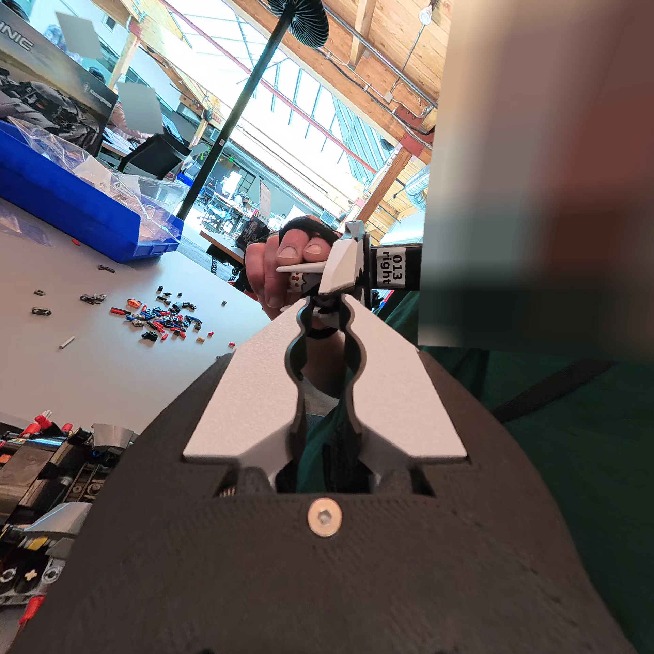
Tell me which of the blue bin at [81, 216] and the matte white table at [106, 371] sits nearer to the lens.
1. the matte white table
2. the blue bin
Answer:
1
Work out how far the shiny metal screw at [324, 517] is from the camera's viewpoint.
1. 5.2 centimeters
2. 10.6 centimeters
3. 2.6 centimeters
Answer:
1
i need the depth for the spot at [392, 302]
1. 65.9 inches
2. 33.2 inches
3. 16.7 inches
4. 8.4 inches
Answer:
3
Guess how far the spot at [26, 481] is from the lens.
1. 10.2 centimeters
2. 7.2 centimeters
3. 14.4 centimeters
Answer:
3
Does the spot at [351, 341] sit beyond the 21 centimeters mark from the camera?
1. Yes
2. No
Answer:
2
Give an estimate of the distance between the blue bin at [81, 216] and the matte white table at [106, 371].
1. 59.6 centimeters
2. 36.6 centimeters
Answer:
2
